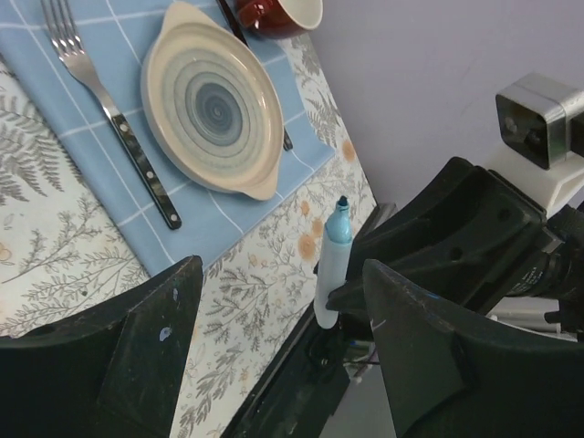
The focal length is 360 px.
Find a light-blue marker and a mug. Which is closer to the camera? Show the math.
Light-blue marker: pixel (338, 237), depth ≈ 19.4 cm
Mug: pixel (275, 18), depth ≈ 41.5 cm
Compare the depths: 19.4 < 41.5
Closer to the camera: light-blue marker
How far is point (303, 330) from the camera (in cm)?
48.4
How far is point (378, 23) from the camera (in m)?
0.560
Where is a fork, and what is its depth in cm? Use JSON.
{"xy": [66, 38], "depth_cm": 29.3}
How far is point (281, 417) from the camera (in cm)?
43.4
